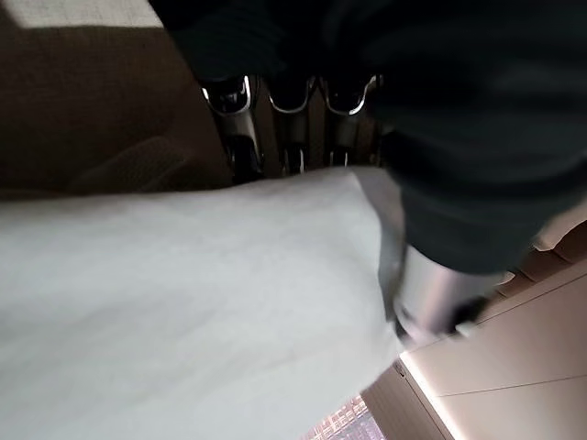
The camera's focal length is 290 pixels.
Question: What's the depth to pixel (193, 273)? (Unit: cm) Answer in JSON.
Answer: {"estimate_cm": 9.6}

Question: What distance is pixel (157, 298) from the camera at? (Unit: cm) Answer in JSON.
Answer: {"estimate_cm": 9.2}

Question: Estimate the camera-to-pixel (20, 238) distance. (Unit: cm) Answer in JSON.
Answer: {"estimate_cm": 7.9}

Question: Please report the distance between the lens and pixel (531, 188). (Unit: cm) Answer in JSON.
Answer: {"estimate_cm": 6.8}

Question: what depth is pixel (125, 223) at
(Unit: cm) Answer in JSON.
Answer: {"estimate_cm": 9.0}

